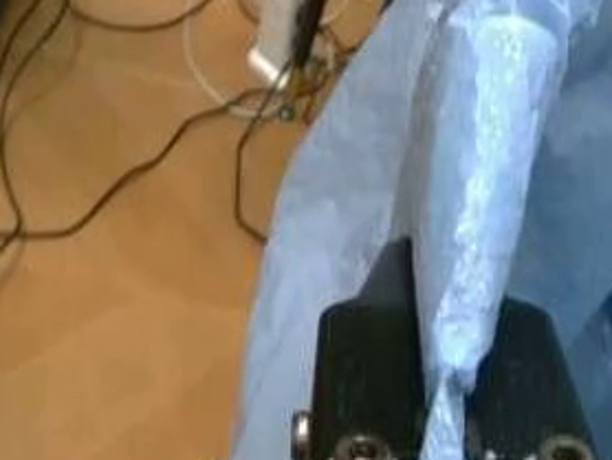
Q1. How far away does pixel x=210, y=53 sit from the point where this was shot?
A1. The estimated depth of pixel x=210, y=53 from the camera is 1.404 m.

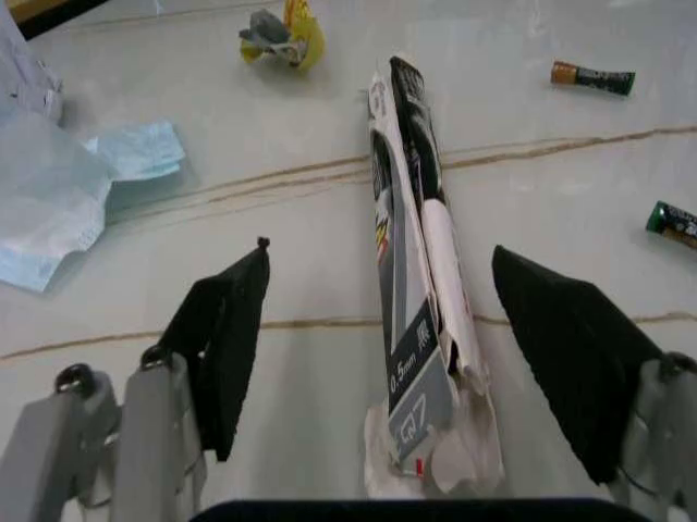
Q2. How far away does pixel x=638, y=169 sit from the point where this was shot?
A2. The estimated depth of pixel x=638, y=169 from the camera is 0.165 m.

